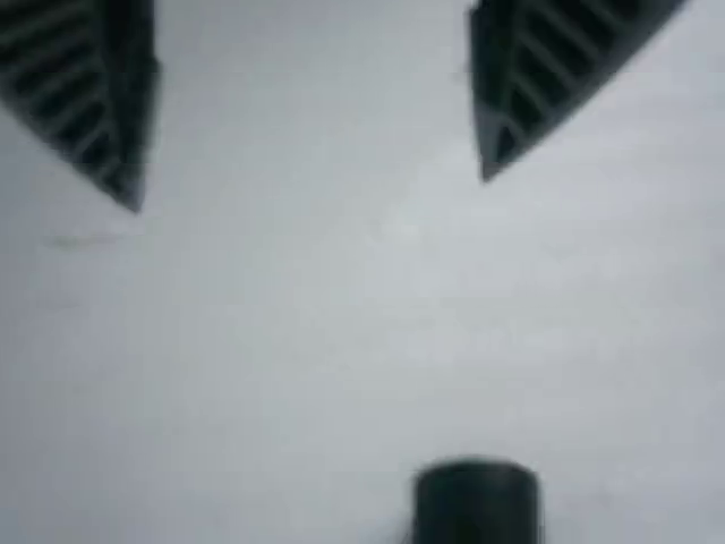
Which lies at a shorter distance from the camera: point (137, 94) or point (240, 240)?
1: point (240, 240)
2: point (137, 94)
2
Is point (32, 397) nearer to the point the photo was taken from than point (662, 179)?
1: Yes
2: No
2
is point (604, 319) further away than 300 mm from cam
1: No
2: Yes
1
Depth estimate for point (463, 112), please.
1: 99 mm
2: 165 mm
2
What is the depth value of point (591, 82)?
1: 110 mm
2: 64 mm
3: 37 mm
2
